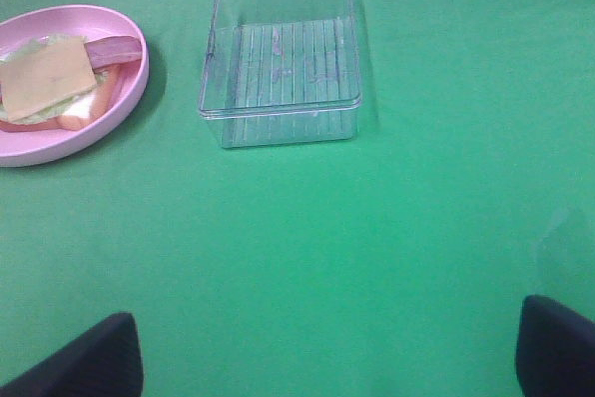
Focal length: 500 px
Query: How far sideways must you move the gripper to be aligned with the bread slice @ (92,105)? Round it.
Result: left 20 cm
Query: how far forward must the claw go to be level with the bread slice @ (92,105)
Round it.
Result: 36 cm
